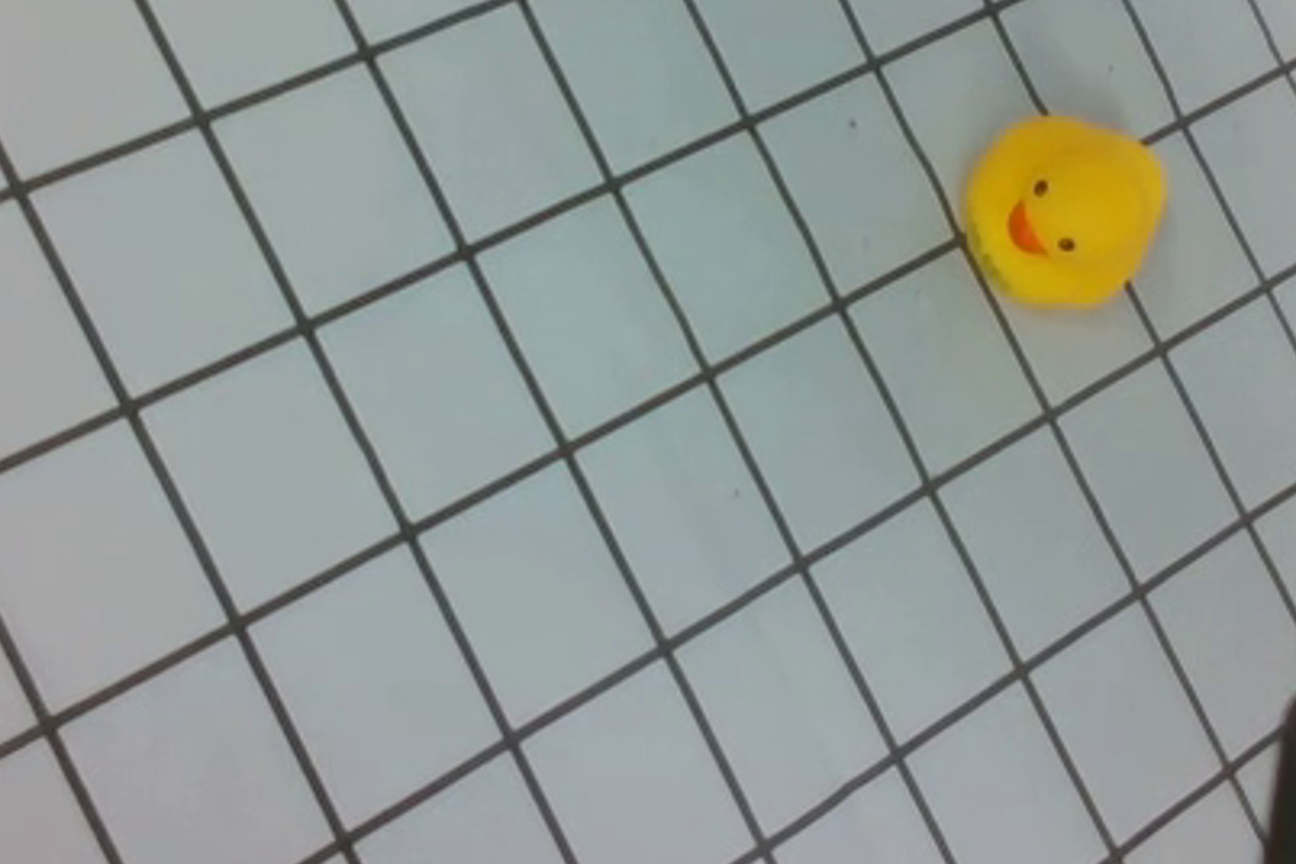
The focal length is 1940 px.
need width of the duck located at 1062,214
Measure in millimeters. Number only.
46

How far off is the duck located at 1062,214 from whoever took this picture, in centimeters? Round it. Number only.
45

